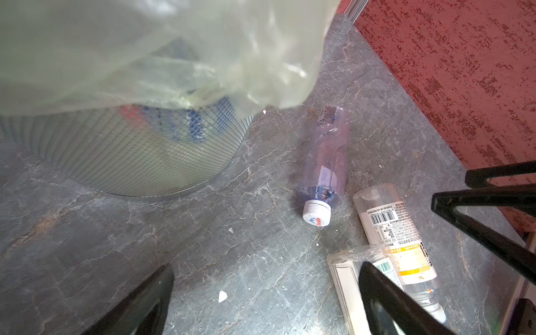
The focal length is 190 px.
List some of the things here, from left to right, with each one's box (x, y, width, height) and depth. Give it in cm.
clear plastic bottle: [299, 106, 51, 120], 22.2 cm
clear plastic bottle: [353, 183, 93, 140], 23.8 cm

